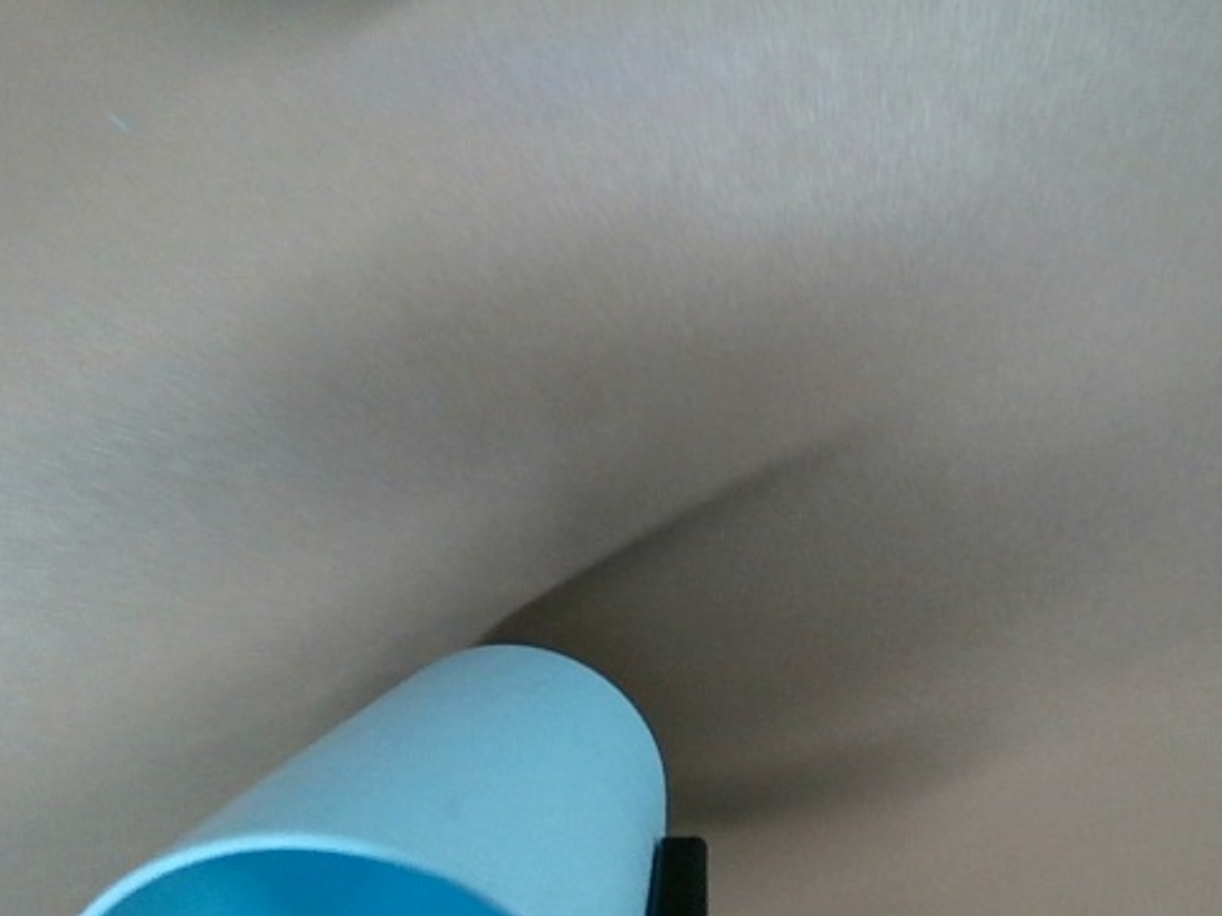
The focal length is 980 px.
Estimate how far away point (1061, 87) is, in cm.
16.5
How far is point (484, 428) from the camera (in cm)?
18.3
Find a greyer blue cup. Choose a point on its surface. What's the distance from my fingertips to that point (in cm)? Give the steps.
Where the fingertips would meet: at (655, 884), depth ≈ 16.4 cm
Greyer blue cup: at (479, 816), depth ≈ 12.2 cm
Forward = object depth - fingertip depth = 12.2 - 16.4 = -4.2 cm
Right of the fingertips ≈ -1.9 cm
Down from the fingertips ≈ -2.4 cm
Straight-line distance = √(forward² + right² + down²) = √((-4.2)² + (-1.9)² + (-2.4)²) = 5.2 cm
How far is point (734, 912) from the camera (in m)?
0.211
